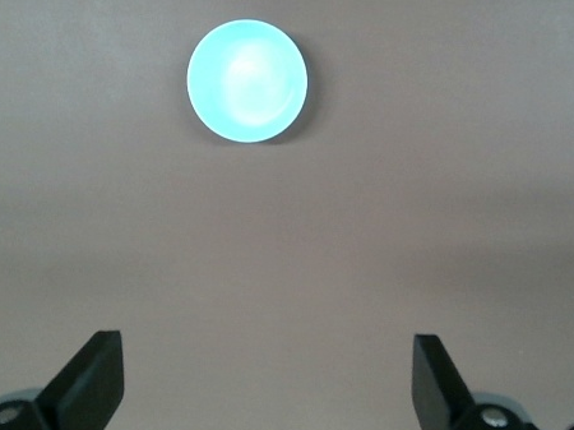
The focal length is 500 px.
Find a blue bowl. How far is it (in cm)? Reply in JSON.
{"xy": [248, 78], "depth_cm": 52.3}
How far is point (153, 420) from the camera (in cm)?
59.0
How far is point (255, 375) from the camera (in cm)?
57.4
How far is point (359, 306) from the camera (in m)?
0.56
